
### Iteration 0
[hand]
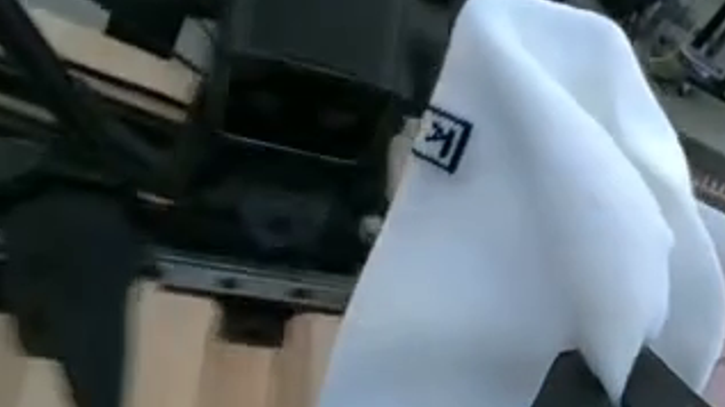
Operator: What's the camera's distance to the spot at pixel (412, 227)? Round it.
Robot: ~11 cm
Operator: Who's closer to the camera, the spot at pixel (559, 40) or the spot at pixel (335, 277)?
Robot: the spot at pixel (559, 40)

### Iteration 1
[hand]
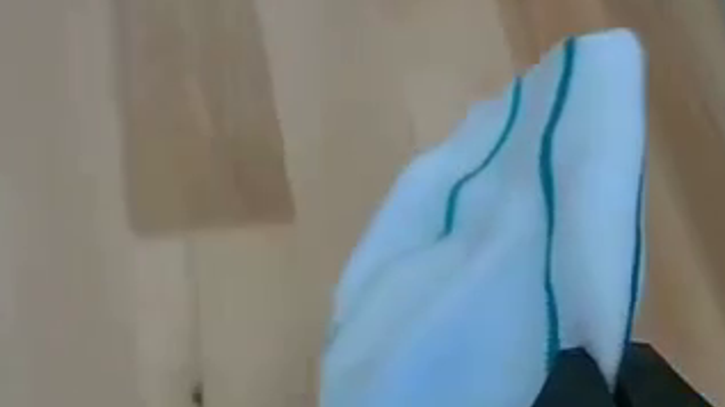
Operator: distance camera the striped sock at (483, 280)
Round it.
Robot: ~13 cm
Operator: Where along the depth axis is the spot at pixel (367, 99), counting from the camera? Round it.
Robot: ~27 cm
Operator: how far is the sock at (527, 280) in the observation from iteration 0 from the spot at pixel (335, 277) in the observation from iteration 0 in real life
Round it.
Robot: ~14 cm
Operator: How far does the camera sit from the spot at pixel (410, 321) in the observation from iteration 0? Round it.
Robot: ~11 cm
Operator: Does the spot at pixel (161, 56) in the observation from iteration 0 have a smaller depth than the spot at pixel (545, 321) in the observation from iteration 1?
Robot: no
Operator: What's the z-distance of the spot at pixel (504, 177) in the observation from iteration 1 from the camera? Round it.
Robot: ~14 cm
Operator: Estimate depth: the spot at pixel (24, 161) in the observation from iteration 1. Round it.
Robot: ~24 cm
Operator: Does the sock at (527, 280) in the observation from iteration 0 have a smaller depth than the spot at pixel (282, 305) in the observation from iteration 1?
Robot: yes
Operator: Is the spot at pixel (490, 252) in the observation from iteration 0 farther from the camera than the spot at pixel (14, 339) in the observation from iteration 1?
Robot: no
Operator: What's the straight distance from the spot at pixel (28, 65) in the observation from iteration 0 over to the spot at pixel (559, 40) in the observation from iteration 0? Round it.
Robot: ~46 cm
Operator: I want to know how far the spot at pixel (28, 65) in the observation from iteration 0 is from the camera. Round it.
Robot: ~51 cm
